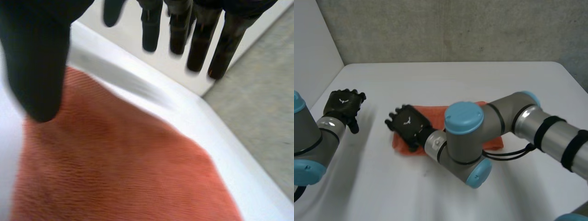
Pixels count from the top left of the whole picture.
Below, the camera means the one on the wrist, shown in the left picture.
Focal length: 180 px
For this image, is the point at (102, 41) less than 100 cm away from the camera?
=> Yes.
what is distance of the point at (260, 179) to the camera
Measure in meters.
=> About 0.45 m.
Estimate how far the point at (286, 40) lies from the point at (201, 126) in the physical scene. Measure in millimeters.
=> About 475 mm.
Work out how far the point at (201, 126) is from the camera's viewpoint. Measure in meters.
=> About 0.47 m.
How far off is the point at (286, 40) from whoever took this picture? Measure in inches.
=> About 25 in.
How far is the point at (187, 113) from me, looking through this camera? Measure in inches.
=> About 19 in.
